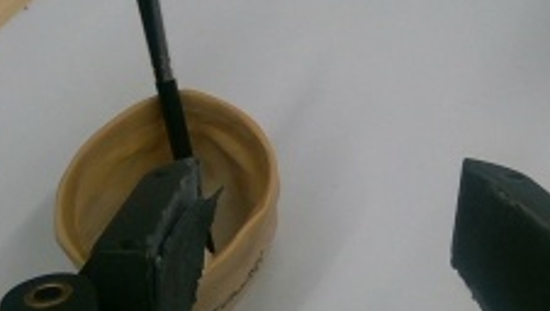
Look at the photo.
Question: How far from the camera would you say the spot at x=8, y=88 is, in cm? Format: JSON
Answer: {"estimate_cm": 28.3}

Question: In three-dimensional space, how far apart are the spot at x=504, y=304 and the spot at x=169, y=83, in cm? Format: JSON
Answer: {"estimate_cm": 13.6}

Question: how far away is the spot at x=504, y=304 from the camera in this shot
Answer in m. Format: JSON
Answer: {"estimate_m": 0.084}

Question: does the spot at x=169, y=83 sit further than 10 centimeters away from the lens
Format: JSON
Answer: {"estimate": true}

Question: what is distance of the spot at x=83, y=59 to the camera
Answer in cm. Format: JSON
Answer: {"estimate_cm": 29.2}

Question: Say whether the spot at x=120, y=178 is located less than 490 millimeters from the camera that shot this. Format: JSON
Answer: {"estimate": true}

